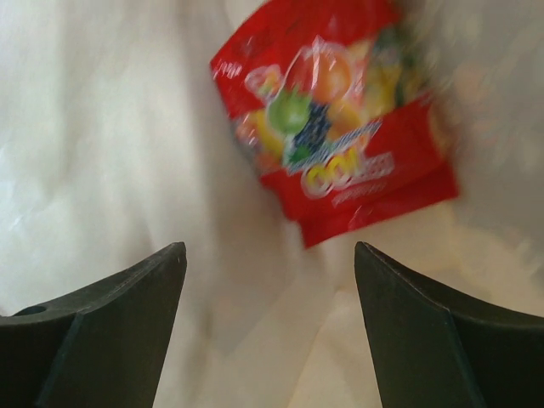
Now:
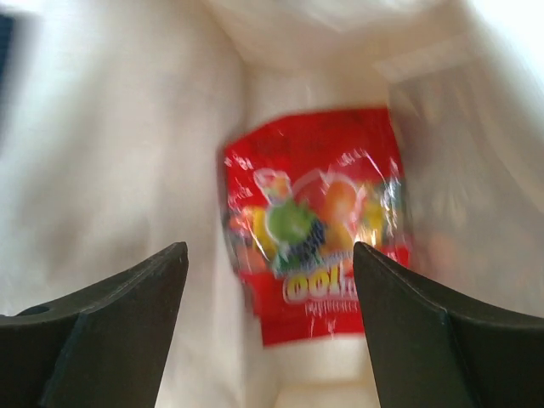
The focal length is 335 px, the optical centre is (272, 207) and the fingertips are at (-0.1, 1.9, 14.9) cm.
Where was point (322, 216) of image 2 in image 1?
[319, 98]
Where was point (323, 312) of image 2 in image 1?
[351, 199]
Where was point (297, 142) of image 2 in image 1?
[278, 27]
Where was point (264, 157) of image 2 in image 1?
[249, 58]
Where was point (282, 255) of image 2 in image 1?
[290, 149]
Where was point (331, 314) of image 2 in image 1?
[361, 199]
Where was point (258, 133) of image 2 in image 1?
[238, 35]
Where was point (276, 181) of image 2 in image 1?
[266, 77]
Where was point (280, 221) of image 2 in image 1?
[279, 115]
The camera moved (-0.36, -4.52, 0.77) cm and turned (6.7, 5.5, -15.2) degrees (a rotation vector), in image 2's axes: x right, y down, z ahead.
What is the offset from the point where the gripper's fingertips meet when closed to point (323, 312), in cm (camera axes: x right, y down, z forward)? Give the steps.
In image 1: (351, 199)
Lens distortion: small
Without the rotation = (351, 199) rotated by (-6.7, -5.5, 15.2) degrees = (313, 254)
Disparity in y = 254 - 312 = -58 px
Pixels from centre = 254 - 207 = 47 px
Depth = (focal length * move down - pixels from centre * move ahead) / disparity = (335 * (-4.52) - 47 * 0.77) / (-58) = (-1514.2 - 36.19) / (-58) = -1550.39 / (-58) = 26.7 cm
Right of the camera = (x - centre x) * depth / focal length = (323 - 272) * 26.7 / 335 = 4.1 cm
Down from the camera = (y - centre y) * depth / focal length = (312 - 207) * 26.7 / 335 = 8.4 cm
From the fingertips = (right, down, depth) - fingertips = (4.1, 8.4, 26.7) - (-0.1, 1.9, 14.9) = (4.2, 6.5, 11.8) cm
Between the fingers? no
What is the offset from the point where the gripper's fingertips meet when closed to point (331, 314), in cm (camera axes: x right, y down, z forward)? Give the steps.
In image 1: (361, 199)
Lens distortion: small
Without the rotation = (361, 199) rotated by (-6.7, -5.5, 15.2) degrees = (322, 257)
Disparity in y = 257 - 314 = -57 px
Pixels from centre = 257 - 207 = 50 px
Depth = (focal length * move down - pixels from centre * move ahead) / disparity = (335 * (-4.52) - 50 * 0.77) / (-57) = (-1514.2 - 38.5) / (-57) = -1552.7 / (-57) = 27.2 cm
Right of the camera = (x - centre x) * depth / focal length = (331 - 272) * 27.2 / 335 = 4.8 cm
Down from the camera = (y - centre y) * depth / focal length = (314 - 207) * 27.2 / 335 = 8.7 cm
From the fingertips = (right, down, depth) - fingertips = (4.8, 8.7, 27.2) - (-0.1, 1.9, 14.9) = (4.9, 6.8, 12.3) cm
Between the fingers? no
